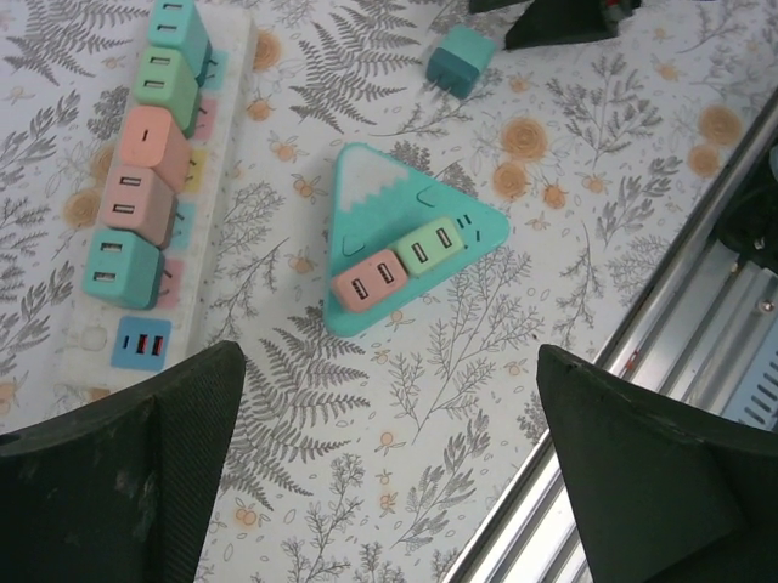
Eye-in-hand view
If the photo is flipped horizontally, on which side of the green plug at (428, 247) would the white power strip appear: left or right?
right
If the camera photo were rotated 180 degrees, which side of the white power strip would the pink plug at (371, 283) appear on: right or left?
left
